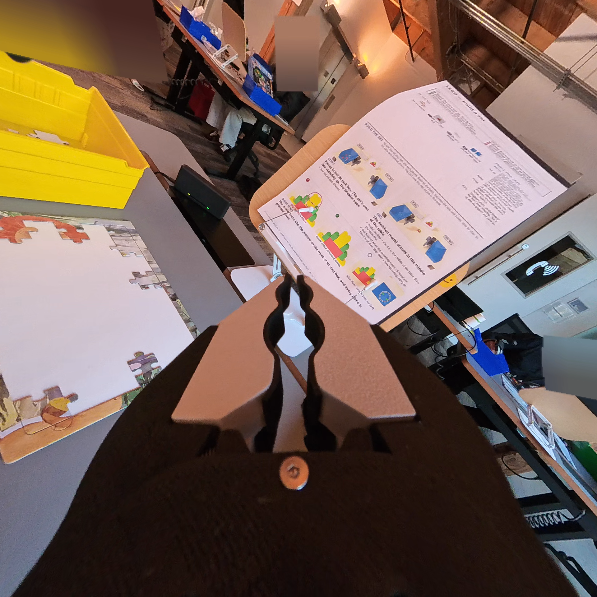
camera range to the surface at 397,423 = 6.3cm
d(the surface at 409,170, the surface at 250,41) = 642.7cm
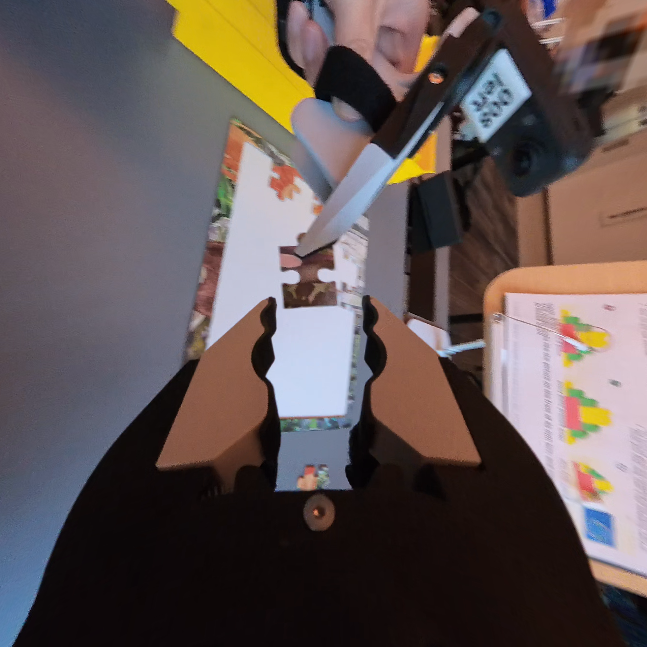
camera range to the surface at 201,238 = 24.0cm
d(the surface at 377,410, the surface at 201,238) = 22.8cm
